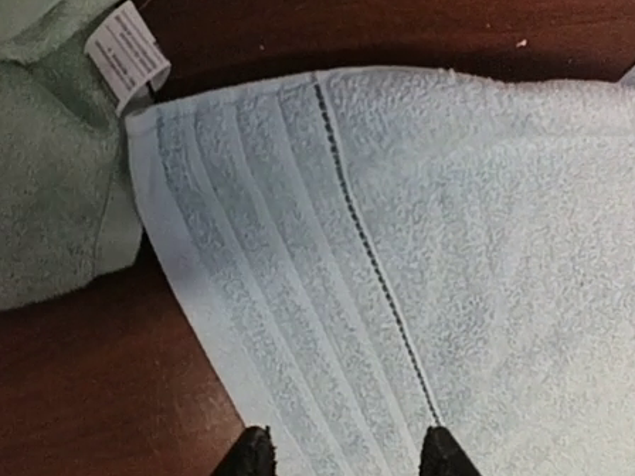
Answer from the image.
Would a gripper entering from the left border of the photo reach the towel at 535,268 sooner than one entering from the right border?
no

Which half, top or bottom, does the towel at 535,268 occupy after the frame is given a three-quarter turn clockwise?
top

